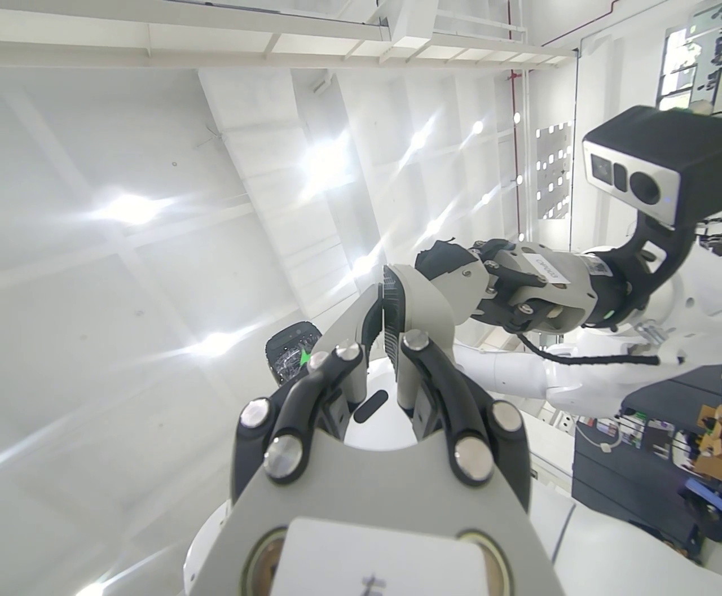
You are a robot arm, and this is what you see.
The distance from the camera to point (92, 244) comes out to 1.91 m.
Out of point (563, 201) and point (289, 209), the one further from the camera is point (563, 201).
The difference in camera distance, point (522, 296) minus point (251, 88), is -2.11 m.
